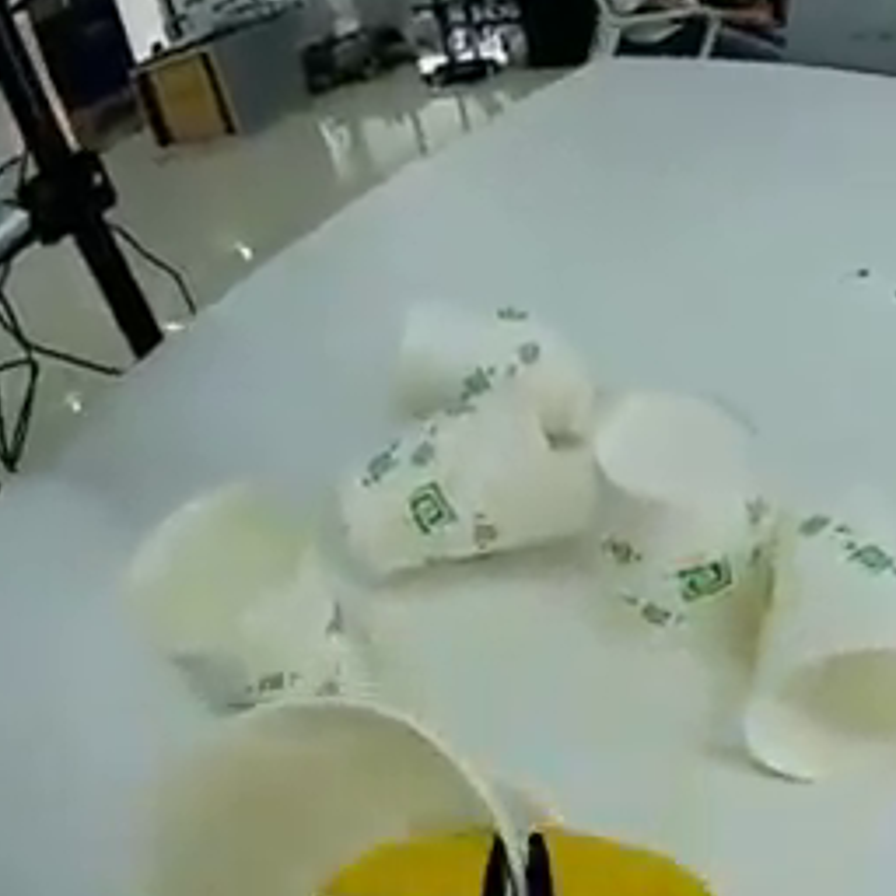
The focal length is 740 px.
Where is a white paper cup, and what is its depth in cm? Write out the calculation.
Location: (456, 355)
Endpoints: (399, 351), (592, 383)
Apparent span = sqrt((592 - 399)^2 + (383 - 351)^2) = 196 px
Real span ≈ 9.3 cm
Depth = focal length * real span / apparent span = 740 * 9.3 / 196 = 35.1 cm
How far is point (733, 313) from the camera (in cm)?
42.1
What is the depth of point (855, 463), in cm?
31.5
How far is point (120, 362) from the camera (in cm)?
222.4
